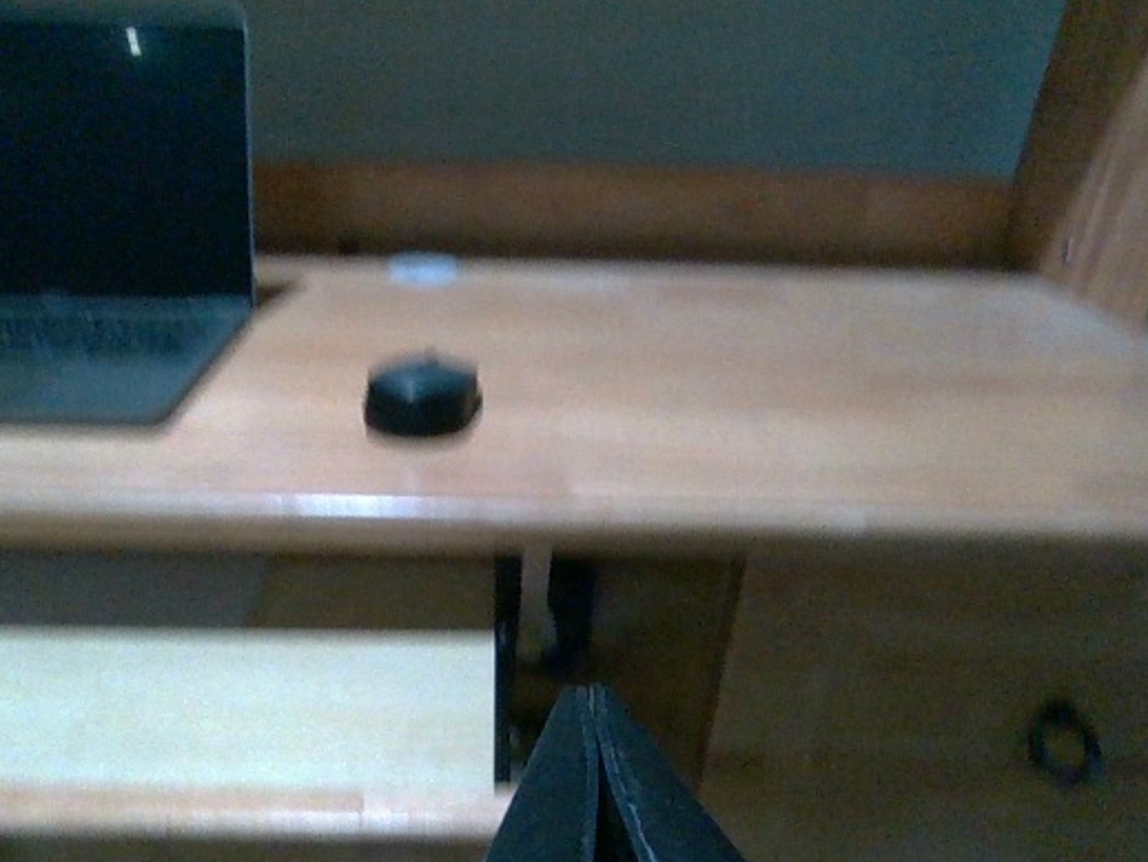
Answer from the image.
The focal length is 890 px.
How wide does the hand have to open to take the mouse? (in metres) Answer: 0.065 metres.
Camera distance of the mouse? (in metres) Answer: 0.467 metres.
